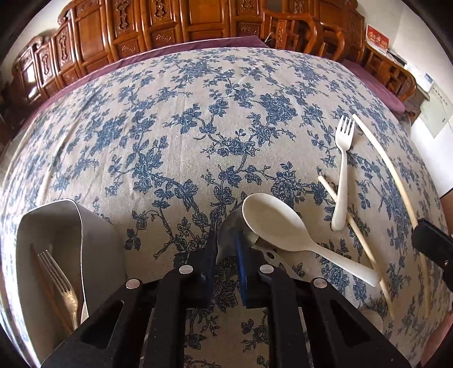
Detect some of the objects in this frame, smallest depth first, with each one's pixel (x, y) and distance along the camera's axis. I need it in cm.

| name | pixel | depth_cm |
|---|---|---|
| white plastic spoon | [268, 216] | 13.0 |
| metal fork | [344, 133] | 17.8 |

